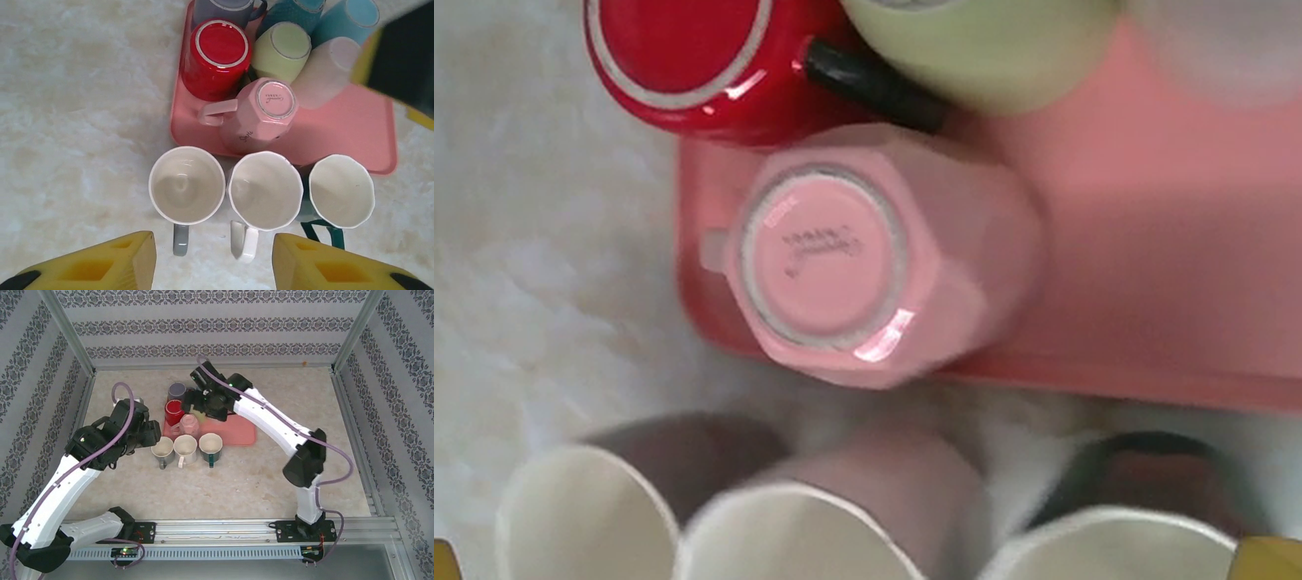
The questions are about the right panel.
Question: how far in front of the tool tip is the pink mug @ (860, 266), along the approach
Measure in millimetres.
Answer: ~113 millimetres.

